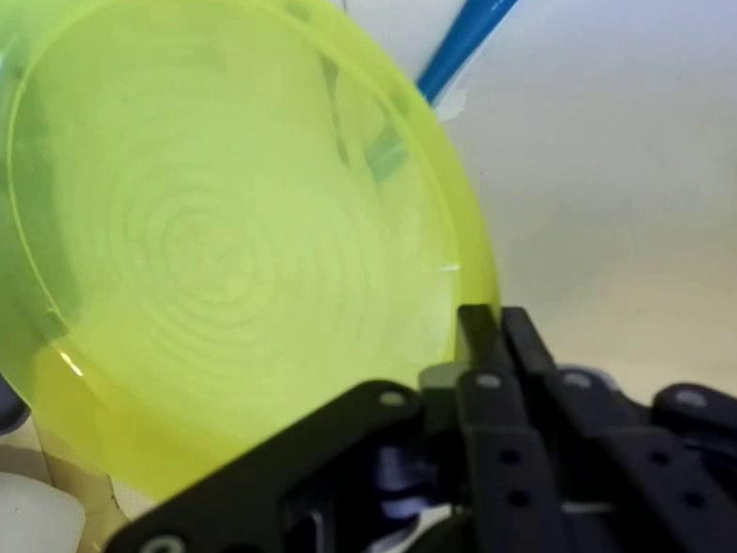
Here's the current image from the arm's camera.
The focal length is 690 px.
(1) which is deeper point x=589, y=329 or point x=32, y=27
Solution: point x=589, y=329
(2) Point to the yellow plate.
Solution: x=211, y=225
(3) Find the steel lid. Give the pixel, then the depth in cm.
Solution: no steel lid visible
